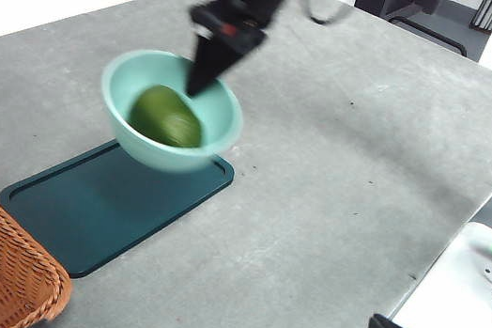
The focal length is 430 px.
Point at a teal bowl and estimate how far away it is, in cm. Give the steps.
Pixel: (135, 70)
Edge pixels: (103, 72), (224, 149)
Span in the image = √((224 - 103)² + (149 - 72)²) = 143 px
True span ≈ 14.9 cm
Depth = focal length × true span / span in the image = 430 × 14.9 / 143 = 44.8 cm
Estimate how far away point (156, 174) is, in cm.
56.5
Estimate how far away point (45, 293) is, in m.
0.387
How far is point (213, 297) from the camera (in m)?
0.454
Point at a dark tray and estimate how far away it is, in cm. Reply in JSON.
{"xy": [96, 204], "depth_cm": 51.9}
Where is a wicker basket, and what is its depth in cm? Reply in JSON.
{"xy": [4, 284], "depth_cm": 42.7}
